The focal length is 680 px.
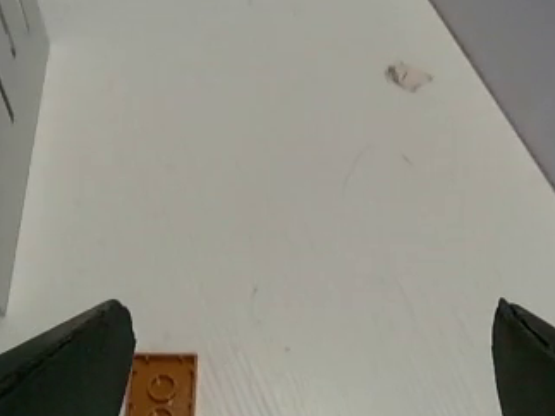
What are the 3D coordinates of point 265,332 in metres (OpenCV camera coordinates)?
(-0.006, 0.065, 0.351)

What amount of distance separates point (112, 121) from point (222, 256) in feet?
0.374

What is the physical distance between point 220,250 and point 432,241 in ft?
0.400

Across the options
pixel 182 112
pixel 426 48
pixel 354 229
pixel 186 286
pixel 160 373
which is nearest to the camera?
pixel 160 373

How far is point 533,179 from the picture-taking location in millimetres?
417

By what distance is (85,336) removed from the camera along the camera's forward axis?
12.6 cm

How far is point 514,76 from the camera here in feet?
1.406

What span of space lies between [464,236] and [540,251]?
0.154 feet

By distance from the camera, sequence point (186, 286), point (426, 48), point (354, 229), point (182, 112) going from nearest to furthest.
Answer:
1. point (186, 286)
2. point (354, 229)
3. point (182, 112)
4. point (426, 48)

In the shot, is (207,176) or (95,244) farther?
(207,176)

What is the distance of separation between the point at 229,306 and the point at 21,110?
0.156 meters

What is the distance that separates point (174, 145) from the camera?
0.412 m

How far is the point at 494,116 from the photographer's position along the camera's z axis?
44.4cm

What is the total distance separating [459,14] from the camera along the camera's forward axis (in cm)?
47.2

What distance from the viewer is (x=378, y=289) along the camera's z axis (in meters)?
0.369

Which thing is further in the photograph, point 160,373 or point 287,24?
point 287,24

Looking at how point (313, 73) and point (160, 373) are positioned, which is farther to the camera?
point (313, 73)

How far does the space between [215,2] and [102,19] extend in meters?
0.077

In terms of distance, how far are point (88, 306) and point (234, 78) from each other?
6.98 inches

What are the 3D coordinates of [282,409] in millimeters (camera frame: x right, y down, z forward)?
(3, 100, 329)

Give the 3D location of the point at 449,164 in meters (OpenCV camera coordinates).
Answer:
(0.109, -0.028, 0.420)

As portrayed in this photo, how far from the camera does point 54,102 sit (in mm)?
423

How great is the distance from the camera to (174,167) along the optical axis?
0.404m
